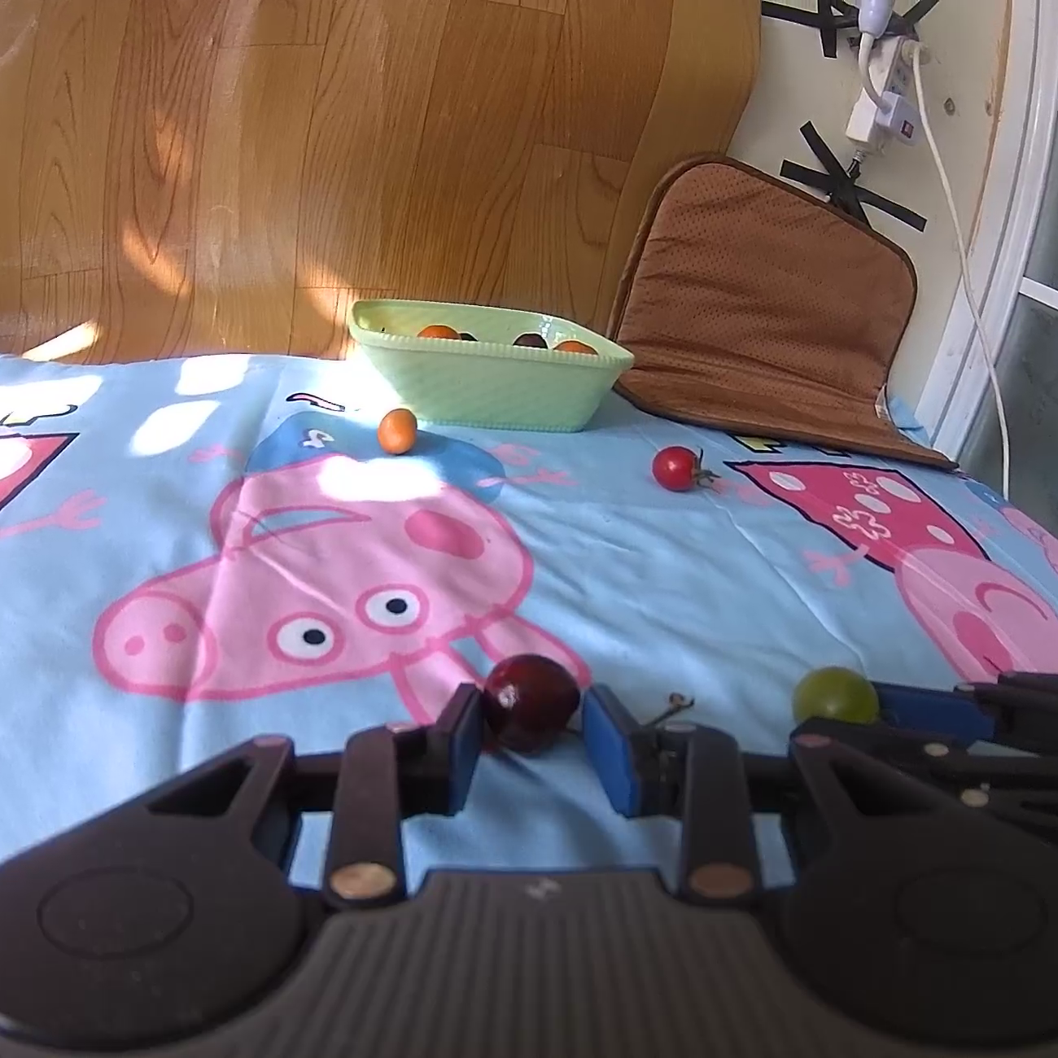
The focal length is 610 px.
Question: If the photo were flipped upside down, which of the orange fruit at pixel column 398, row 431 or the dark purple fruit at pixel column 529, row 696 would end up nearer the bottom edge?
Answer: The orange fruit.

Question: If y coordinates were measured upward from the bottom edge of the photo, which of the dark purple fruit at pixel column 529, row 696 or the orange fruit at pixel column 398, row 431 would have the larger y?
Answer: The orange fruit.

